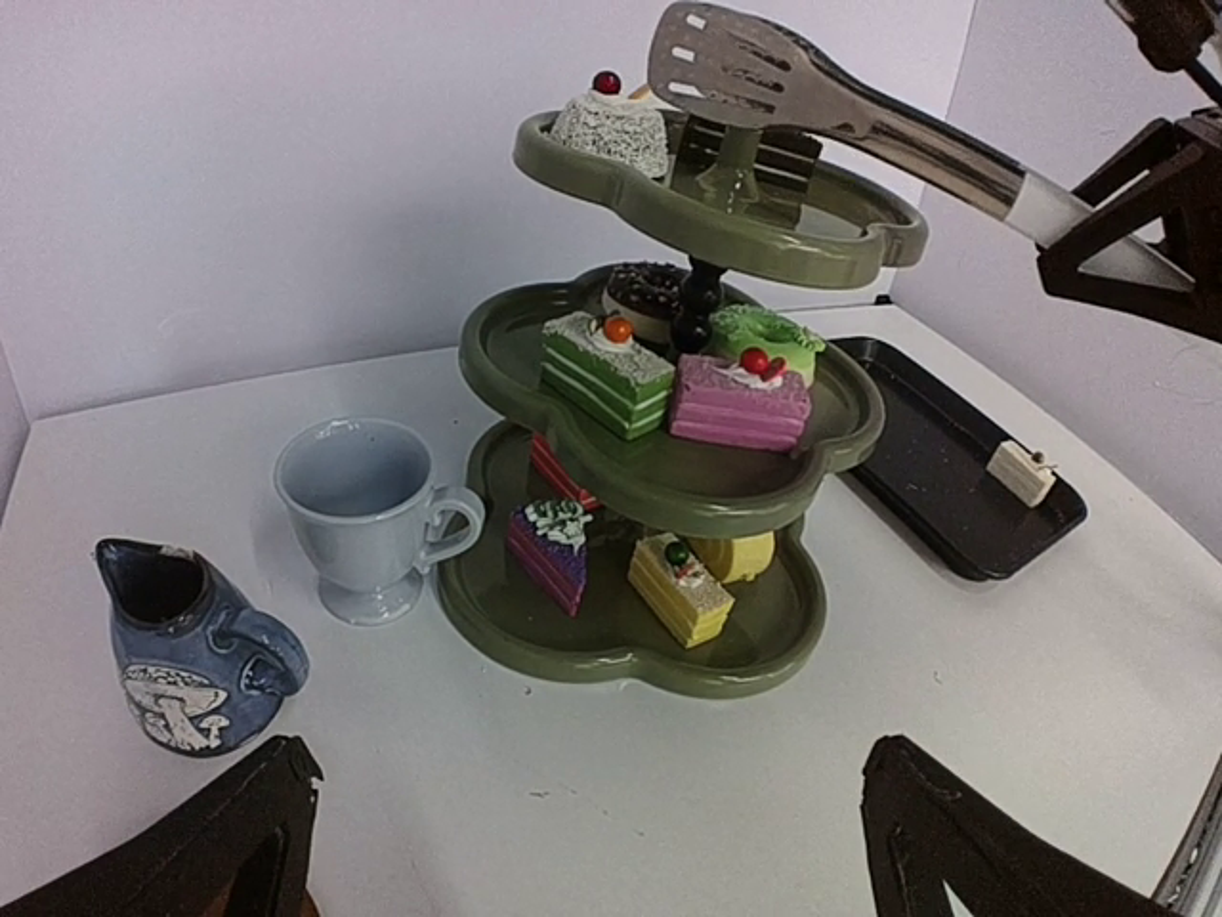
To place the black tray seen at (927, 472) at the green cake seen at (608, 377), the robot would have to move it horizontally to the left in the image.
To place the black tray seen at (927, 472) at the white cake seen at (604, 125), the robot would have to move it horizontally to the left in the image.
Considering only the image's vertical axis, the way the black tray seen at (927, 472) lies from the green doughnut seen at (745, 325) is down.
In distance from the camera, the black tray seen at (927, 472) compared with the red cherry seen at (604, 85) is farther.
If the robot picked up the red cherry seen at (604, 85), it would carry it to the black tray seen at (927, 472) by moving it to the right in the frame.
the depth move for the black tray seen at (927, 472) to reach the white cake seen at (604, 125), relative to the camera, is closer
